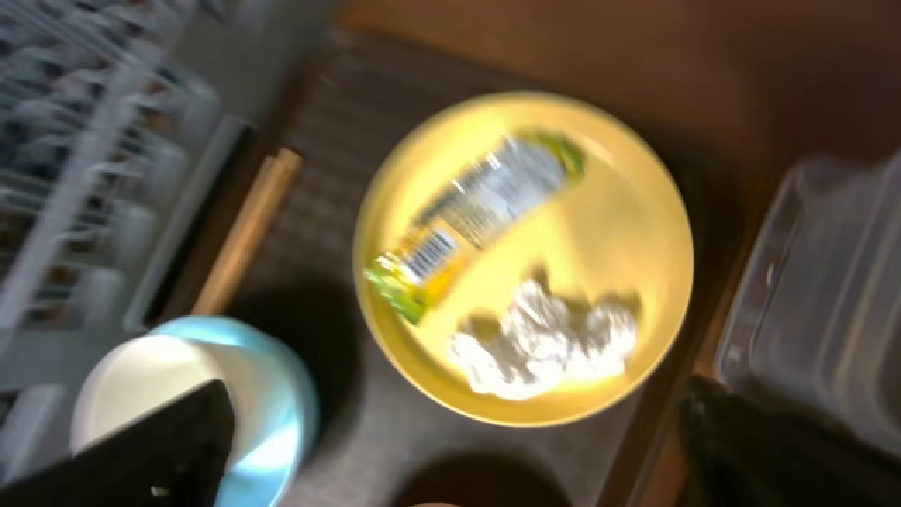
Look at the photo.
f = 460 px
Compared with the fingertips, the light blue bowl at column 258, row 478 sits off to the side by 10.2 cm to the left.
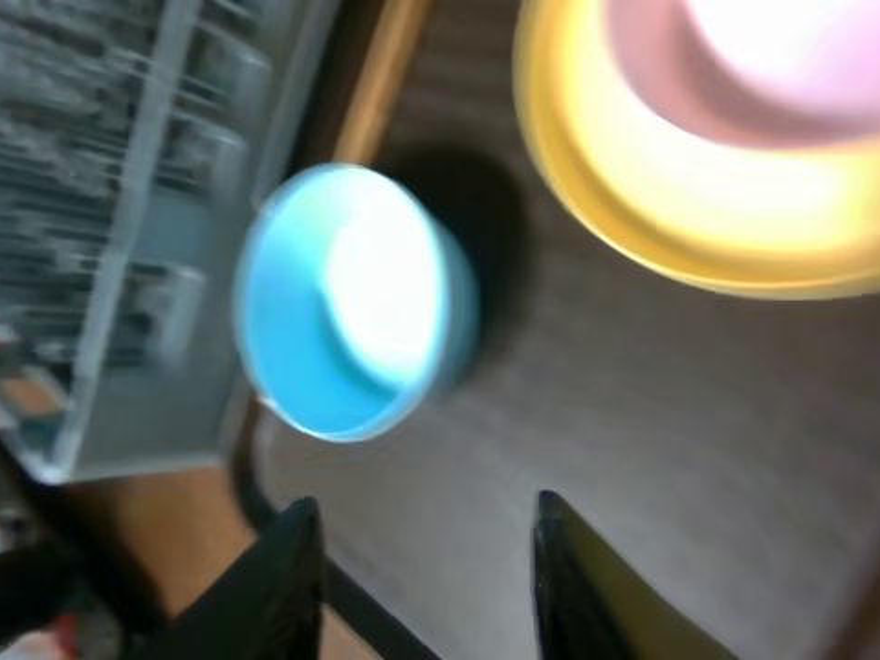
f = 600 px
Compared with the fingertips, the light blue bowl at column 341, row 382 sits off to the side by 3.9 cm to the left.
